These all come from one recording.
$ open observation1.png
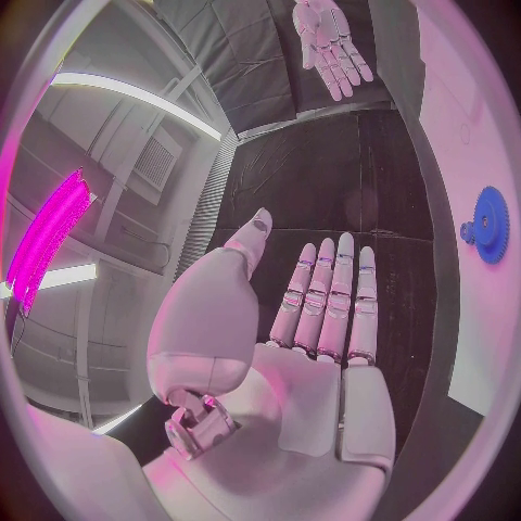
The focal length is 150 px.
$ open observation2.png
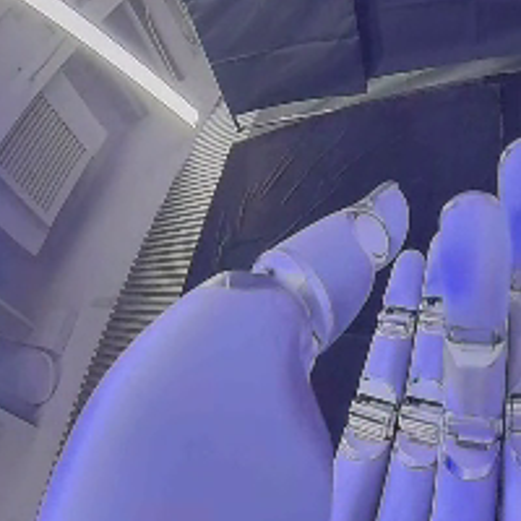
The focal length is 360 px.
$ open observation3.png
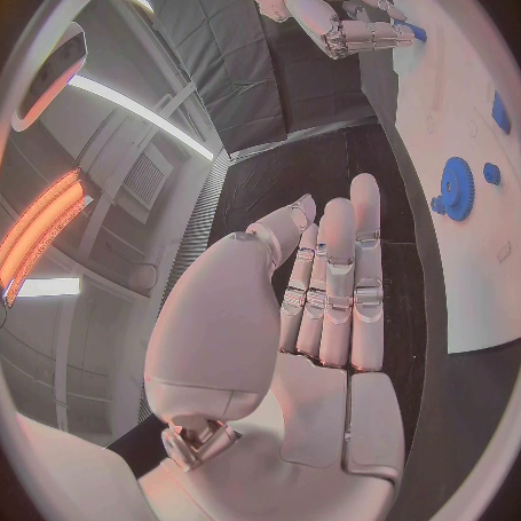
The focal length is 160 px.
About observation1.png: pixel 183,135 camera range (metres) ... 1.59
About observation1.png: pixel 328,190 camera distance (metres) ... 0.72
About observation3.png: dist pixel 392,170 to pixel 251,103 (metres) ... 0.99
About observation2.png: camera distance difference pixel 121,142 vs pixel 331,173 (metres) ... 0.97
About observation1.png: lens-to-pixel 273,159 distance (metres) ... 0.98
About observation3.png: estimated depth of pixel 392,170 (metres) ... 0.69
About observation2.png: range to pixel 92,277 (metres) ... 1.82
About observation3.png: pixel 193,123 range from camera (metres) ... 1.97
